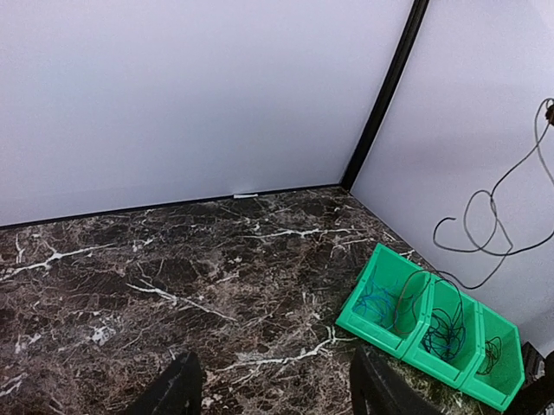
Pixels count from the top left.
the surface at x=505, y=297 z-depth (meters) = 0.561
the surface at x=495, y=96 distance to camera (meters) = 0.529
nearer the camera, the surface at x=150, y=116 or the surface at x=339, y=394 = surface at x=339, y=394
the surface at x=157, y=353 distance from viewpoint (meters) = 0.325
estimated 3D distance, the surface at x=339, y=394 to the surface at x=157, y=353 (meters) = 0.247
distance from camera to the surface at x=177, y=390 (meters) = 0.067
